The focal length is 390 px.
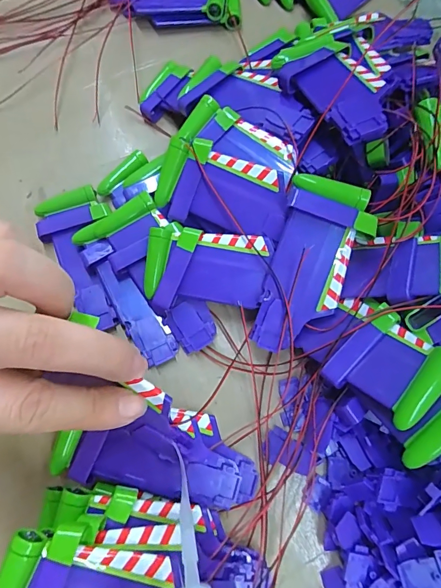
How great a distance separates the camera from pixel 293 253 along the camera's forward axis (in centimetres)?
19.7

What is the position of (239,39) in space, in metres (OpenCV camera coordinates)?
(0.014, -0.198, 0.301)

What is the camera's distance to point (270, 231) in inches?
8.12

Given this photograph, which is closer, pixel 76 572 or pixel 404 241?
pixel 76 572

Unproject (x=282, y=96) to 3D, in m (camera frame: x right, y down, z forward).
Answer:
(0.036, -0.115, 0.225)

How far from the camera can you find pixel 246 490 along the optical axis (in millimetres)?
192

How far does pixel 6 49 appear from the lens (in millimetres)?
287

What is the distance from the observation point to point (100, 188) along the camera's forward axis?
24.5cm

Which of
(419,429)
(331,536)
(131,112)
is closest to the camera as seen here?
(419,429)

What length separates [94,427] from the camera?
0.479 ft

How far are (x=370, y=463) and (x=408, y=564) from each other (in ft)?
0.139

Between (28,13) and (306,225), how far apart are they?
279 millimetres

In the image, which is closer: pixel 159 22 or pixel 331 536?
pixel 331 536

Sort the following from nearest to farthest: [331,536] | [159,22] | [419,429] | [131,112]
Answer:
[419,429] < [331,536] < [131,112] < [159,22]

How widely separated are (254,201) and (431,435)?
0.448 ft

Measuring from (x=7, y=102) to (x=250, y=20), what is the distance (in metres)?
0.196

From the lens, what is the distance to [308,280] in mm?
199

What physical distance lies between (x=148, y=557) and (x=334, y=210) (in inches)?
6.82

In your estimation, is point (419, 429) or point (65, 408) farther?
point (419, 429)

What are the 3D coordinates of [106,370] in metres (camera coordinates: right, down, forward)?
(-0.040, 0.027, 0.136)

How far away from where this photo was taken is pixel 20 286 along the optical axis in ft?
0.382

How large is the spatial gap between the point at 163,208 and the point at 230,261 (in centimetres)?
5.0

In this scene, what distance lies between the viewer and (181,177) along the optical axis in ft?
0.692
